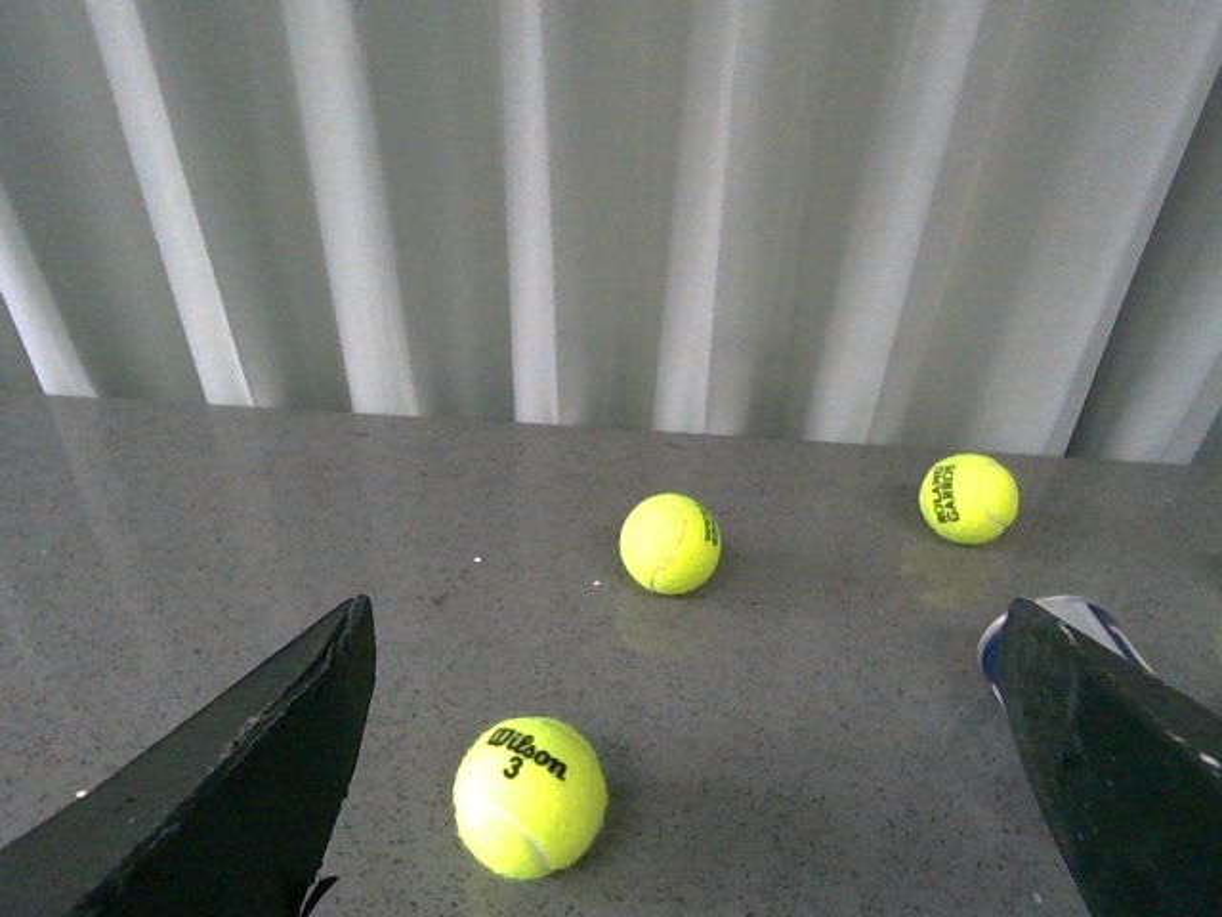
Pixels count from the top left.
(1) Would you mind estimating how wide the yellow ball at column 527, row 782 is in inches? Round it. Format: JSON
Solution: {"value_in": 3}
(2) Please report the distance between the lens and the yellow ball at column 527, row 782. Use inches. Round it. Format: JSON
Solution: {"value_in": 13}
